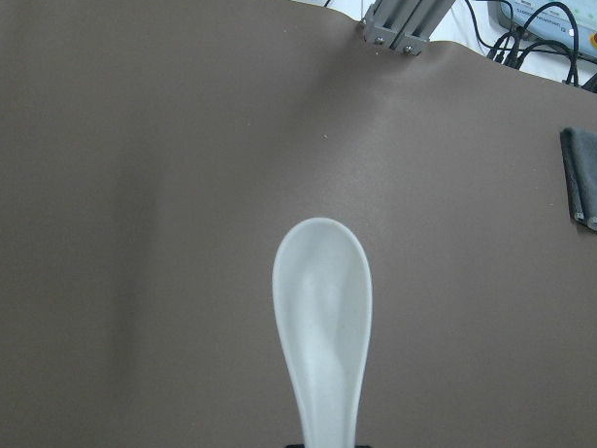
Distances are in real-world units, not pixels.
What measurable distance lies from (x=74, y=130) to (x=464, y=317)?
357 mm

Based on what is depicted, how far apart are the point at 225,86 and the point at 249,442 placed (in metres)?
0.294

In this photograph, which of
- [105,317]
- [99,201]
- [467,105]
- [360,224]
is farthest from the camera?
[467,105]

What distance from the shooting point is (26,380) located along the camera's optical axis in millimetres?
284

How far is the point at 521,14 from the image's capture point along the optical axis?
2.277ft

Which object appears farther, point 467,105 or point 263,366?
point 467,105

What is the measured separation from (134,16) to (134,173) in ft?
0.528

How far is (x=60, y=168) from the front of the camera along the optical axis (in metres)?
0.341

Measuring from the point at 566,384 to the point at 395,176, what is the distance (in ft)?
0.778

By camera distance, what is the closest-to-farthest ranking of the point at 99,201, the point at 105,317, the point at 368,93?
1. the point at 105,317
2. the point at 99,201
3. the point at 368,93

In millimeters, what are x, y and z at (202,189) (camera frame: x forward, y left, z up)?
(367, 78, 28)

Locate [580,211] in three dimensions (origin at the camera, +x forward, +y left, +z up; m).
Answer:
(0.469, -0.294, 0.013)

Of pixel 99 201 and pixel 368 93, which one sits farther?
pixel 368 93

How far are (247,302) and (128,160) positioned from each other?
14.7 centimetres

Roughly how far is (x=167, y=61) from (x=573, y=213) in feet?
1.414

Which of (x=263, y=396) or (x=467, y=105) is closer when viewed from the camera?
(x=263, y=396)

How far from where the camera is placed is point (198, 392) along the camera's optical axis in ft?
1.016

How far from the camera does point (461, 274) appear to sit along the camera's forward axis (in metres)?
0.406

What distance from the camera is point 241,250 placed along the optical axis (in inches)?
14.05

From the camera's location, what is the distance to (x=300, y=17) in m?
0.468

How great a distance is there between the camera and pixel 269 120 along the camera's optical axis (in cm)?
41.0

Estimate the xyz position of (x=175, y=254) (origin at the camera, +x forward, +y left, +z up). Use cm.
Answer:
(34.1, 9.3, -2.3)

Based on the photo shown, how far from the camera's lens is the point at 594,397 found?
39.7 centimetres
